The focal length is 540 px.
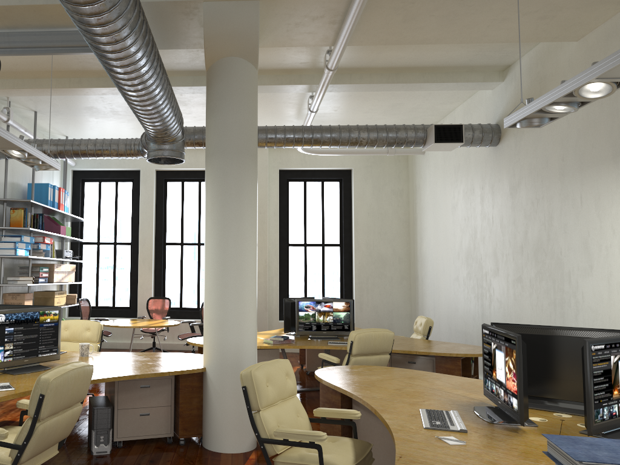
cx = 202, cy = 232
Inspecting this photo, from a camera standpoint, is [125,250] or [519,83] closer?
[519,83]

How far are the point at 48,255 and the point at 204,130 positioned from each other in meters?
4.14

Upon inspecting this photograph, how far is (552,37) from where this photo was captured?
564cm

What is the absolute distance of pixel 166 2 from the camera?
16.4 ft

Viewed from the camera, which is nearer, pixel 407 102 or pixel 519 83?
pixel 519 83

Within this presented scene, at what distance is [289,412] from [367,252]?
27.4 ft

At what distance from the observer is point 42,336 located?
16.3 ft

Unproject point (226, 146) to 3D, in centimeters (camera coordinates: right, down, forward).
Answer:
(22, -82, 511)

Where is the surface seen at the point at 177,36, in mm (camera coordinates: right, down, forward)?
(-273, -2082, 5708)

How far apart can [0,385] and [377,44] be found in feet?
16.5

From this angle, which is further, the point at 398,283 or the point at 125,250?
the point at 125,250

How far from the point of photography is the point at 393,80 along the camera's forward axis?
745 centimetres

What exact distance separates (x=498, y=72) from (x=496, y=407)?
216 inches

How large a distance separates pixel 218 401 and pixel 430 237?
6.84 m

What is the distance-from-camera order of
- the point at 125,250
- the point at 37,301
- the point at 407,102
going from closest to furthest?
1. the point at 407,102
2. the point at 37,301
3. the point at 125,250

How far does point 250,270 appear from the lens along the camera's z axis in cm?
509

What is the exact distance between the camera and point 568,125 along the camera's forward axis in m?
5.88

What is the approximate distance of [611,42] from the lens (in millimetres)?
5189

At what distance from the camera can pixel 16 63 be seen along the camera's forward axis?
23.8 feet

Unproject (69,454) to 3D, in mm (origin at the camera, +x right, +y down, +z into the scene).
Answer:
(-1193, 1985, 4803)

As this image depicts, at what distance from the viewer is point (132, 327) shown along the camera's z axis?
8997 millimetres

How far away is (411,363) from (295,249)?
12.7 metres

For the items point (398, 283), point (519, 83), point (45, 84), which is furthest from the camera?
point (398, 283)
